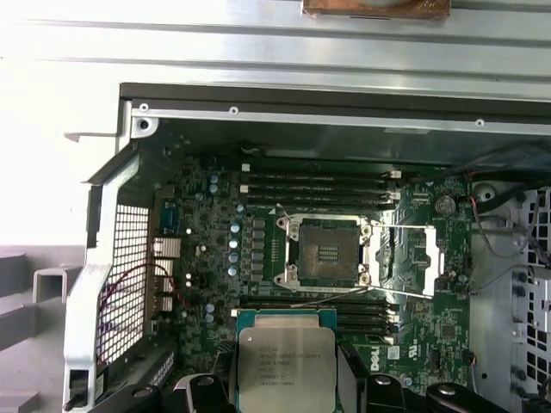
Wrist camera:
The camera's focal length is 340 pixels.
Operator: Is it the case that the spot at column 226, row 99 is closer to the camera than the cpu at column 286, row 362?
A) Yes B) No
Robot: B)
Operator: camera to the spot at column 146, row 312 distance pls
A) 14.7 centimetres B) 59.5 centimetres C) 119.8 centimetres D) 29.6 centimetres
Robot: D)
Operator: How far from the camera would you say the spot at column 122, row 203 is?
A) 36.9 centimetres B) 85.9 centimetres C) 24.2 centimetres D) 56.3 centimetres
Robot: C)
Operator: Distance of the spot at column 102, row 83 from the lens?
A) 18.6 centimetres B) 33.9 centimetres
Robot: A)
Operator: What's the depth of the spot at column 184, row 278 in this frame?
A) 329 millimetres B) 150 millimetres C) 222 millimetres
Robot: A)
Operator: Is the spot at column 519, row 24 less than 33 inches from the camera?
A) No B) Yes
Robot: B)
